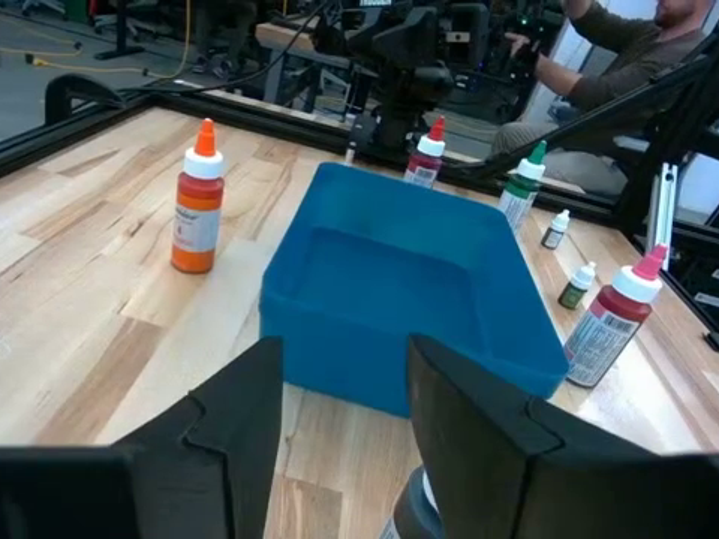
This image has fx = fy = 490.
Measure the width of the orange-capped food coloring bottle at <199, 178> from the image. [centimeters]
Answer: 3.2 cm
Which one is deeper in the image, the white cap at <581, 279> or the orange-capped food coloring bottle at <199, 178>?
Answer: the white cap
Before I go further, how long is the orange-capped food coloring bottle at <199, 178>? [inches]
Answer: 4.7 in
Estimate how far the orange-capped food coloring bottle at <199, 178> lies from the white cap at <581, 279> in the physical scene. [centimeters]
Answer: 37.2 cm
